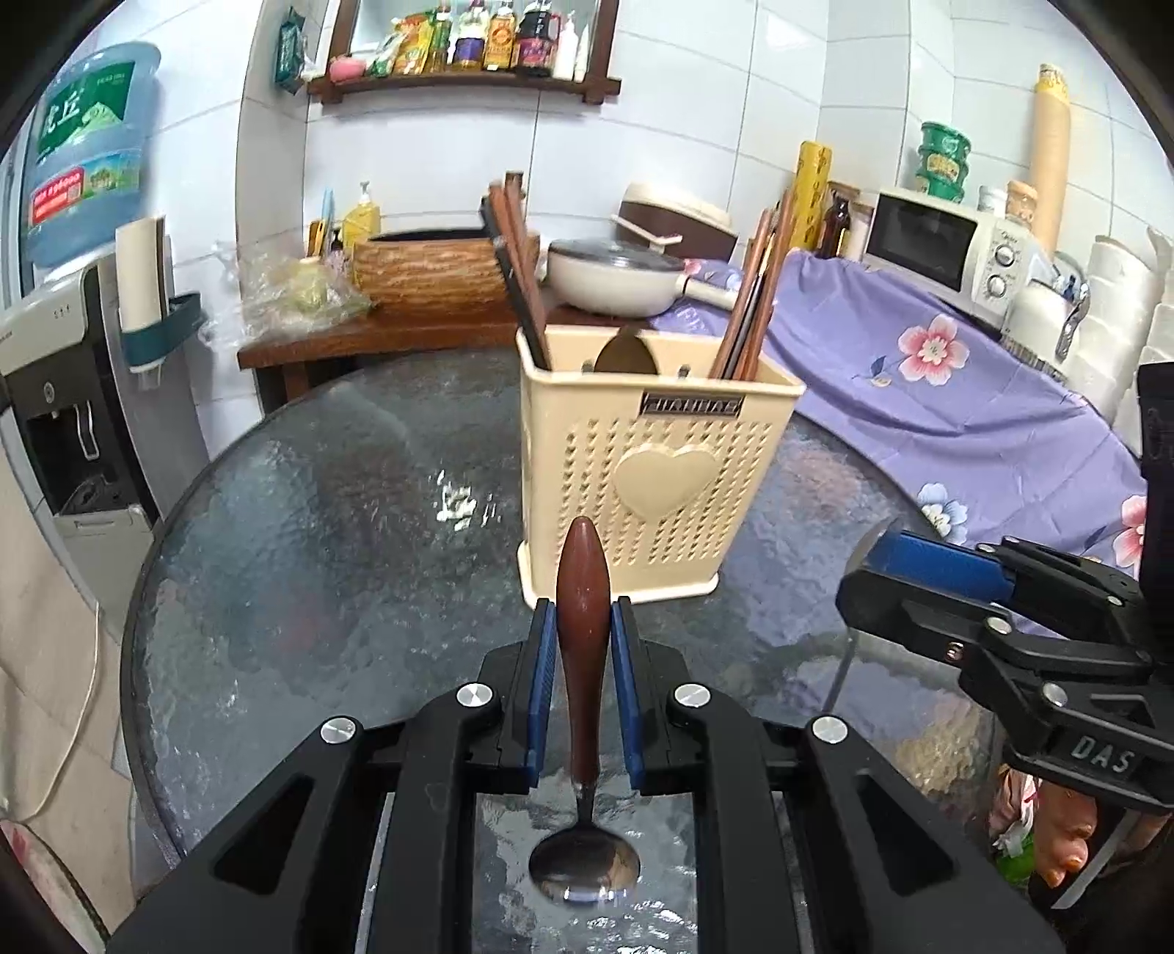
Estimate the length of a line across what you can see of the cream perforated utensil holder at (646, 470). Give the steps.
Physical size ≈ 16.9 cm
Edges: (660, 332), (662, 599)
Size in pixels = √((662 − 660)² + (599 − 332)²) = 267 px
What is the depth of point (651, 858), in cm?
15.9
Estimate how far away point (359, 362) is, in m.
0.737
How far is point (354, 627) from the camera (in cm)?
24.5
